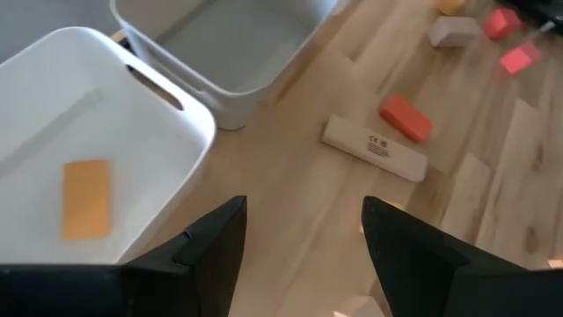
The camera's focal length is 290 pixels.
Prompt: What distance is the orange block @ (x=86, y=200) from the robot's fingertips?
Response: Around 19.9 centimetres

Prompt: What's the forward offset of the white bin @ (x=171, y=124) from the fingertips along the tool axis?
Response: Around 16.3 centimetres

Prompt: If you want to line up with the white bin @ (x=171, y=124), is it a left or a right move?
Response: Left

